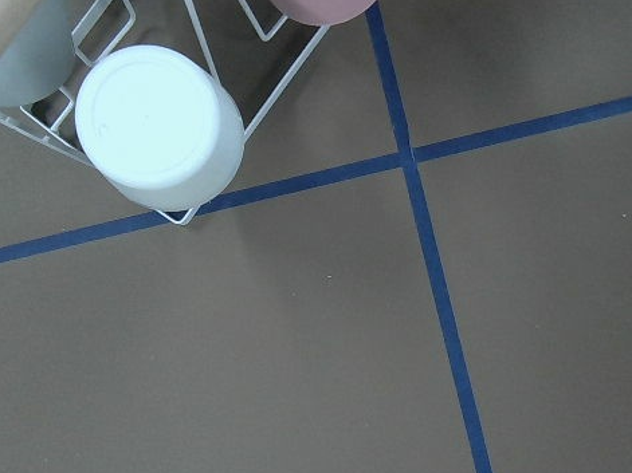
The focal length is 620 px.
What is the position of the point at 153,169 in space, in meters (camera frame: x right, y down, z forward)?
(-0.065, -0.027, 0.250)

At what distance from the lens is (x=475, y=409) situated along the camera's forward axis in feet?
1.321

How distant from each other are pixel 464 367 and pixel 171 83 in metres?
0.263

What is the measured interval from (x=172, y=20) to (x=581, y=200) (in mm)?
293

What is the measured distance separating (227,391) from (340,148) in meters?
0.177

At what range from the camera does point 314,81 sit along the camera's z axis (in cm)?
41.5

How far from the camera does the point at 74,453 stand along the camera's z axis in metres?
0.404

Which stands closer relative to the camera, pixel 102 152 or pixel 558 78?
pixel 102 152

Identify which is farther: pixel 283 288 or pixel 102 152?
pixel 283 288

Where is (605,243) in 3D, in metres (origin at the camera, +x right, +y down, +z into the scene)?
(0.187, 0.004, 0.407)

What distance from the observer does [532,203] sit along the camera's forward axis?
40.9cm

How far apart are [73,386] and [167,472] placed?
8.4 centimetres

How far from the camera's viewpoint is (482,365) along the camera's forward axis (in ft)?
1.327

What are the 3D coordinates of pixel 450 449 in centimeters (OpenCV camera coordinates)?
(8.7, 13.8, 40.2)

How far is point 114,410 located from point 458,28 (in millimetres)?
337

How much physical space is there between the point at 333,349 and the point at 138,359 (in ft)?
0.421

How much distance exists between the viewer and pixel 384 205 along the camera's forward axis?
410 millimetres

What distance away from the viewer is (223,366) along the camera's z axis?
0.406m

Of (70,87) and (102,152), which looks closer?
(102,152)

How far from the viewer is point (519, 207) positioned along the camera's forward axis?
1.342 feet

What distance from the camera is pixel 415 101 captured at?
1.356ft
